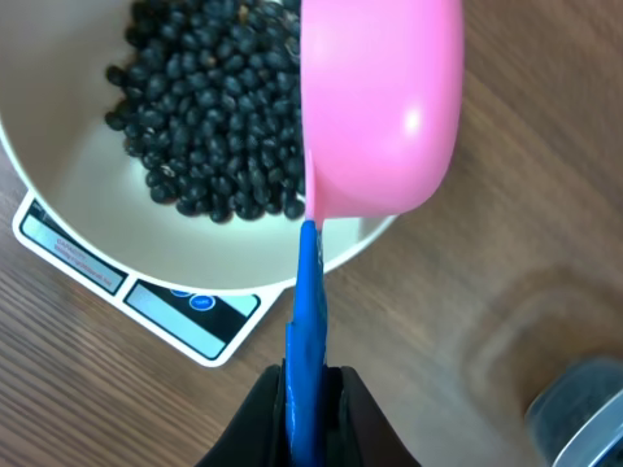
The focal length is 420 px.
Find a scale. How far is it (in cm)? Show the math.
Pixel: (203, 323)
Opposite edges: (19, 242), (251, 330)
Apparent span = sqrt((251 - 19)^2 + (330 - 242)^2) = 248 px
Physical span: about 14.7 cm
Distance = focal length * physical span / apparent span = 420 * 14.7 / 248 = 24.9 cm
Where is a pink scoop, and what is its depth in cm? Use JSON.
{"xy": [382, 53], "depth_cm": 9.6}
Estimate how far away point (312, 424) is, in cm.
7.0
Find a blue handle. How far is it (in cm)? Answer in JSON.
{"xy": [309, 350], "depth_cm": 7.5}
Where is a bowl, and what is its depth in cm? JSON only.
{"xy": [52, 43], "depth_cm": 17.0}
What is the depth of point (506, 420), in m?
0.296
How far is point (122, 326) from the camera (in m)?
0.276
